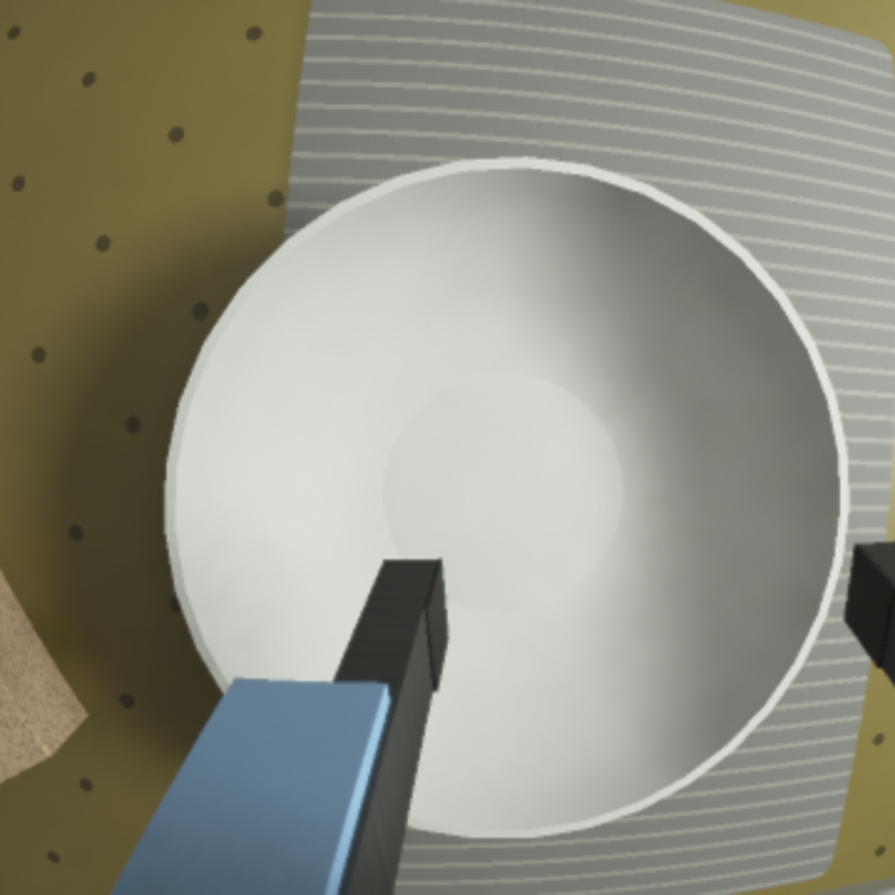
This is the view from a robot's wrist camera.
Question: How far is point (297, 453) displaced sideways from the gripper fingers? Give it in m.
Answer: 0.09 m left

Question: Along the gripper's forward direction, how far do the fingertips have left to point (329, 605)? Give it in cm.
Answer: 10 cm

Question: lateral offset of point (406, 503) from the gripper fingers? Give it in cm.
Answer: 6 cm left

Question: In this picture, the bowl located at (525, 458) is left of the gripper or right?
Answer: Left

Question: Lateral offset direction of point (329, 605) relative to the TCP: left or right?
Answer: Left

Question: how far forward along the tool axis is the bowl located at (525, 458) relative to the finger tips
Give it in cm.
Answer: 13 cm

